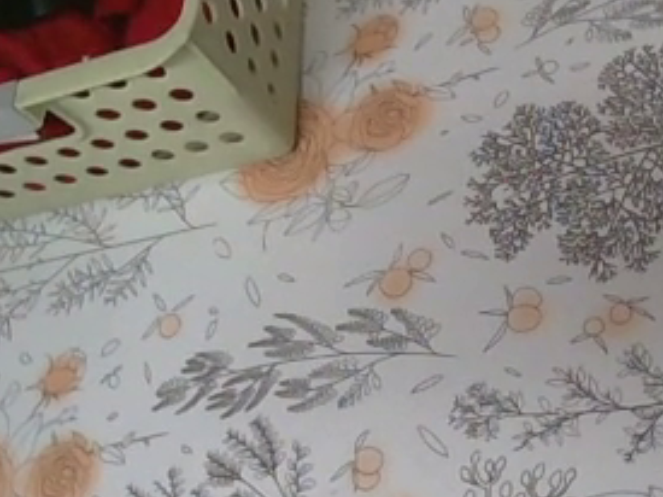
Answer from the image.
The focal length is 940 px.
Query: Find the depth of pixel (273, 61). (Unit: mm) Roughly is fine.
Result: The depth of pixel (273, 61) is 355 mm.
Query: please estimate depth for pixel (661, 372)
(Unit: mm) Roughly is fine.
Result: The photo places pixel (661, 372) at a depth of 263 mm.
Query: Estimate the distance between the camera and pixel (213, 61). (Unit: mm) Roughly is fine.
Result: The depth of pixel (213, 61) is 304 mm.
